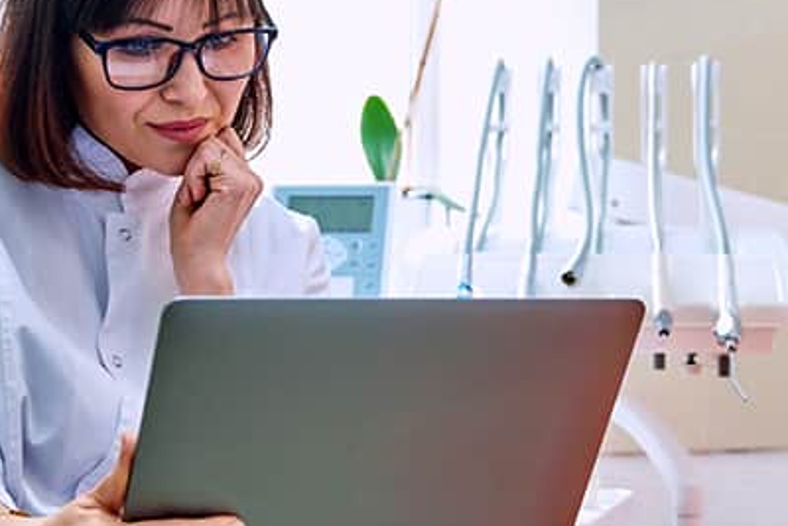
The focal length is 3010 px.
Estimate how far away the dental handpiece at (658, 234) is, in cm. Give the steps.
Endpoints: (652, 62), (661, 369)
Actual size ≈ 32.7 cm
Size in pixels = √((661 - 652)² + (369 - 62)²) = 307 px
Distance from the camera = focal length × actual size / size in pixels = 3010 × 32.7 / 307 = 320.6 cm
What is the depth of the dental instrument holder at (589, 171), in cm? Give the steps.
Endpoints: (597, 55), (576, 285)
Actual size ≈ 25.5 cm
Size in pixels = √((597 - 576)² + (285 - 55)²) = 231 px
Distance from the camera = focal length × actual size / size in pixels = 3010 × 25.5 / 231 = 332.3 cm
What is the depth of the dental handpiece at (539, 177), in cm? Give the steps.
Endpoints: (554, 58), (528, 297)
Actual size ≈ 26.4 cm
Size in pixels = √((554 - 528)² + (297 - 58)²) = 240 px
Distance from the camera = focal length × actual size / size in pixels = 3010 × 26.4 / 240 = 331.1 cm
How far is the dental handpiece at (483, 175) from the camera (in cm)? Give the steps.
Endpoints: (504, 60), (469, 296)
Actual size ≈ 26.7 cm
Size in pixels = √((504 - 469)² + (296 - 60)²) = 239 px
Distance from the camera = focal length × actual size / size in pixels = 3010 × 26.7 / 239 = 336.3 cm
